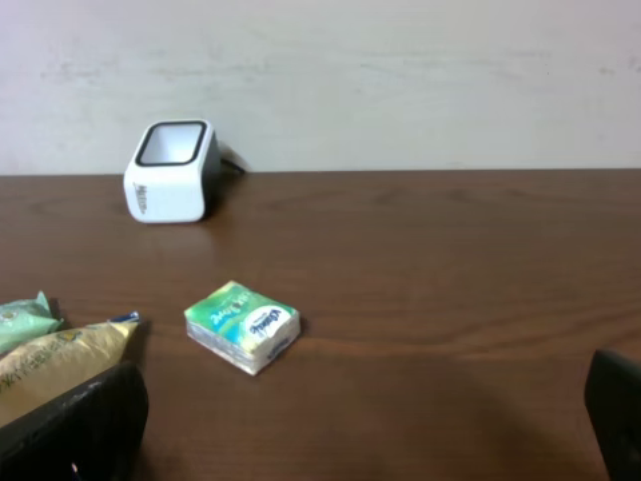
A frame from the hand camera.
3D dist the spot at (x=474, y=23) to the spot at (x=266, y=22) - 24.9 centimetres.
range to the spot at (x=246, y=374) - 31.2 centimetres.
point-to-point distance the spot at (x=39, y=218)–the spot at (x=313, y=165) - 34.7 centimetres.
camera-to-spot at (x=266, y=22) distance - 52.5 centimetres.
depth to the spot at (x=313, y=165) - 61.2 centimetres.
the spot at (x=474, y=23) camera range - 49.5 centimetres.
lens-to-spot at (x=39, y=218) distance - 55.6 centimetres.
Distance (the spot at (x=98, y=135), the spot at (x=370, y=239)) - 42.8 centimetres.
